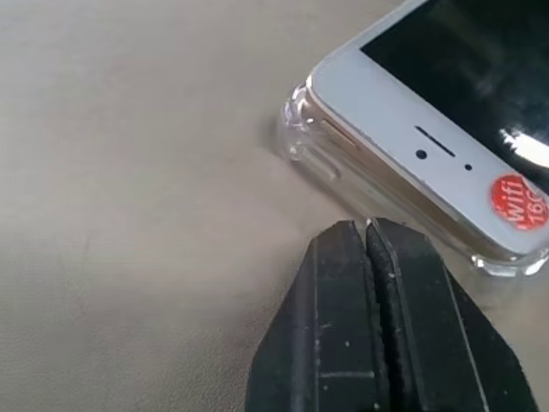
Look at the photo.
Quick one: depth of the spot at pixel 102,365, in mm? around 91 mm
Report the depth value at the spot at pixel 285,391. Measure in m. around 0.060 m
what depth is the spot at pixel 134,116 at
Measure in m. around 0.118 m
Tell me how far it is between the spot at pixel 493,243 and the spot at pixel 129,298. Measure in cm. around 6.5 cm
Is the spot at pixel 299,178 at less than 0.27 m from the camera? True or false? true
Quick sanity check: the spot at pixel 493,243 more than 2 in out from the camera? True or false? true
